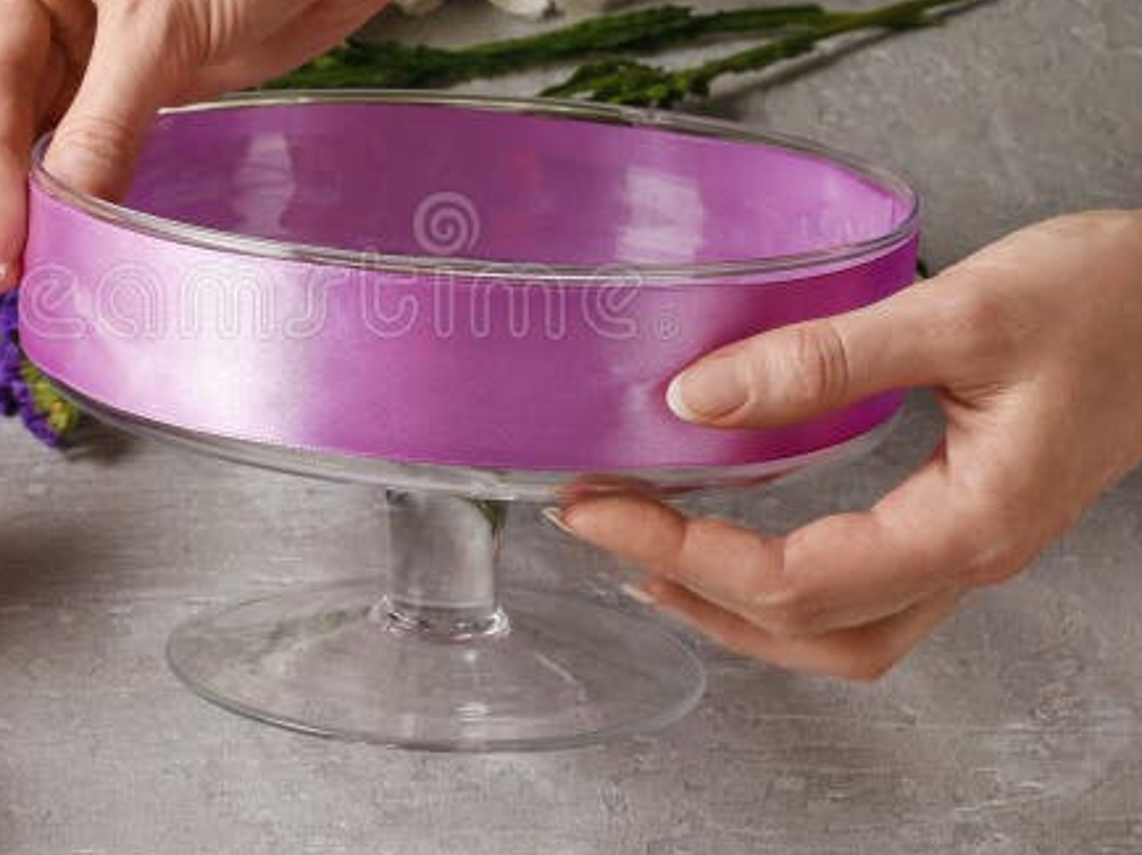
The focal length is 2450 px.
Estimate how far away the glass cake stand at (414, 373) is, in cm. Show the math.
Opposite edges: (19, 272), (914, 272)
Physical size ≈ 33.0 cm
Apparent size = 914 − 19 = 895 px
Depth = focal length × physical size / apparent size = 2450 × 33.0 / 895 = 90.3 cm
